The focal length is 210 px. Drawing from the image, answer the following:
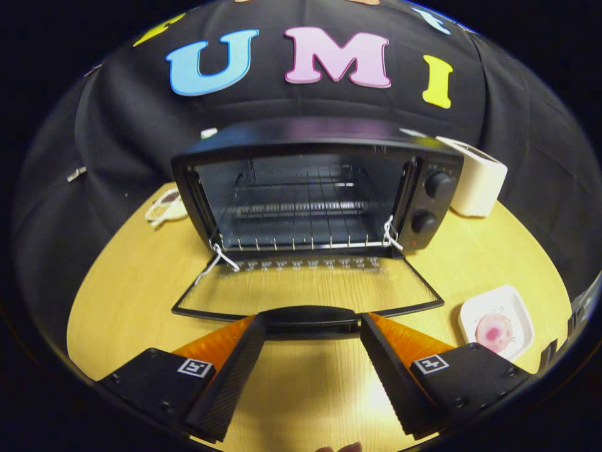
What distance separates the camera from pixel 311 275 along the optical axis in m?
0.281

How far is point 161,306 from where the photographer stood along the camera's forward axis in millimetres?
246

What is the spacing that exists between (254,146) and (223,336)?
0.604 feet

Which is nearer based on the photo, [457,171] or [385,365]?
[385,365]

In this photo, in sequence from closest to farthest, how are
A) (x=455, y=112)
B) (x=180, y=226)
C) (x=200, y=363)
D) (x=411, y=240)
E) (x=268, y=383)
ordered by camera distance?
(x=200, y=363), (x=268, y=383), (x=411, y=240), (x=180, y=226), (x=455, y=112)

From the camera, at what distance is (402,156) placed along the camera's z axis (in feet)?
0.618

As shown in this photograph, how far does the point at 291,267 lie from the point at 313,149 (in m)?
0.192

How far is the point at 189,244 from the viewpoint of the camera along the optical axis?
353 mm

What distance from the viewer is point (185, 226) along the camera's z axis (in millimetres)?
400

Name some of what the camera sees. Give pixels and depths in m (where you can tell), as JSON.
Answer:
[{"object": "wooden tabletop", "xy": [145, 295], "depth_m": 0.263}, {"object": "small dish", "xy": [166, 206], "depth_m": 0.468}, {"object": "toaster oven", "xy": [315, 188]}, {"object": "wire rack", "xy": [298, 219]}, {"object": "white plate", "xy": [518, 311]}, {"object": "white appliance", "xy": [478, 179], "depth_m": 0.315}]

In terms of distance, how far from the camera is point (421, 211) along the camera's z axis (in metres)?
0.240

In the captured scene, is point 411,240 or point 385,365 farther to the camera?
point 411,240

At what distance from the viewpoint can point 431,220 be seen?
0.783 feet

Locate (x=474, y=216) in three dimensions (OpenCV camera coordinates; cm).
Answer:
(41.0, -3.1, 36.1)

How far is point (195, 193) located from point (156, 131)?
2.098ft

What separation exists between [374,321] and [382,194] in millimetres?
229

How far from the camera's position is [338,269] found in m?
0.287

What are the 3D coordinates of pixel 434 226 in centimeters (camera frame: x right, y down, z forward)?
(18.7, -0.1, 24.7)
